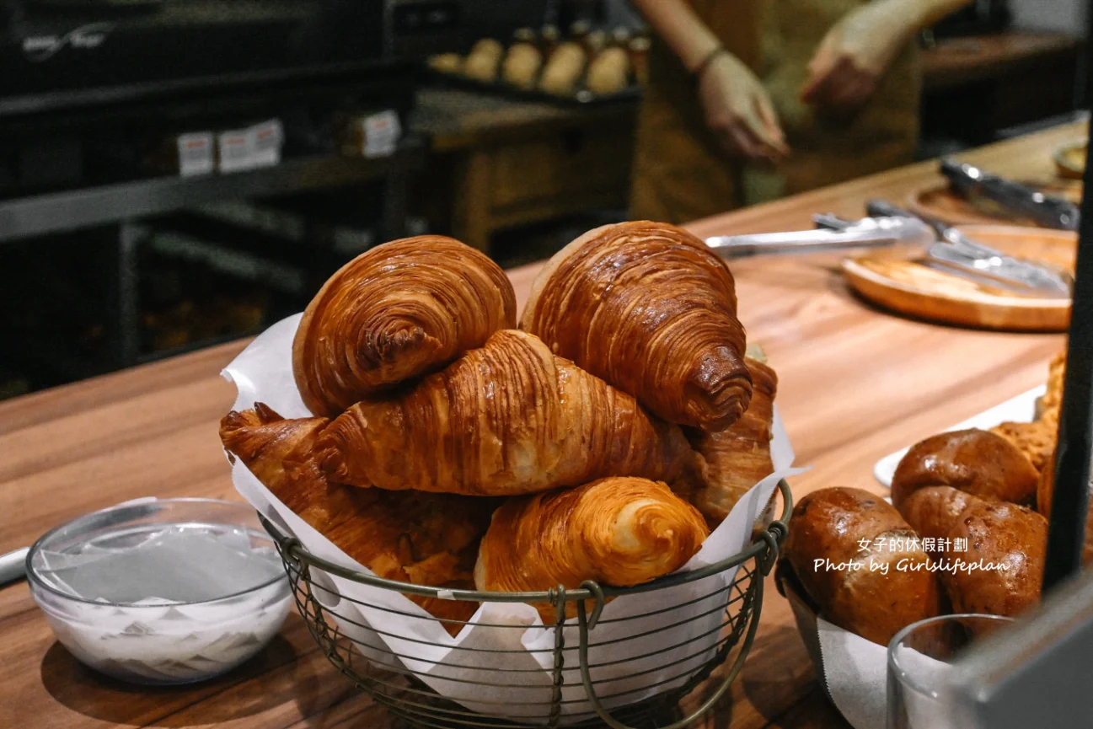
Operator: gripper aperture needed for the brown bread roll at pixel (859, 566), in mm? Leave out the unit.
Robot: 70
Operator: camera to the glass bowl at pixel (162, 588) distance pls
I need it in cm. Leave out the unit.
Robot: 78.1
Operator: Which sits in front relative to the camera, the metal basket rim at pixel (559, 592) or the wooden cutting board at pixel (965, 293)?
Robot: metal basket rim
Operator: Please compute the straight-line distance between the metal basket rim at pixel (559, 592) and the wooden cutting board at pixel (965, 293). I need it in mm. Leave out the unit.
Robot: 747
